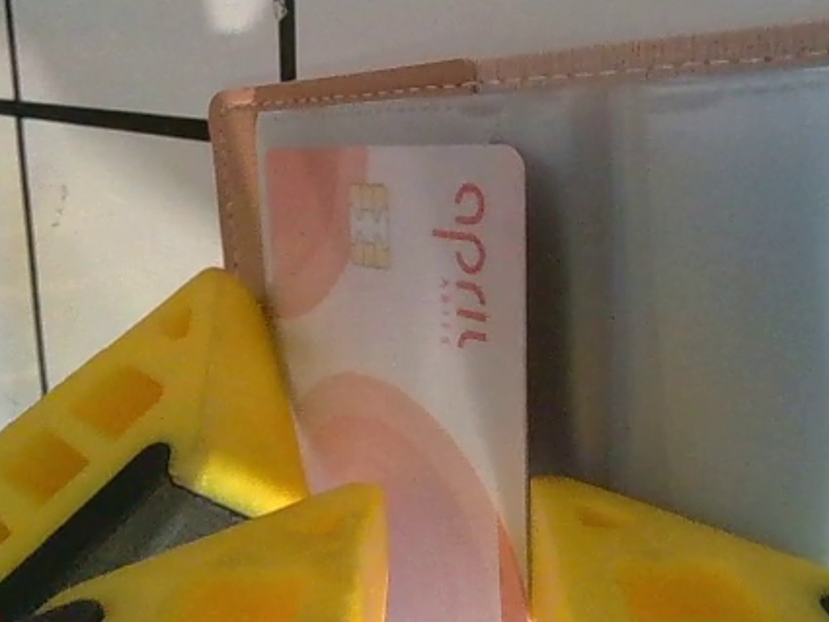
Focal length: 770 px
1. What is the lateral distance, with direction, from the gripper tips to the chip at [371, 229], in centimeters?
Something like 1.1 cm to the left.
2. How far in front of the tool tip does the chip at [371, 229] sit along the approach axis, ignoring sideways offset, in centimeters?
2.3 cm along the approach axis.
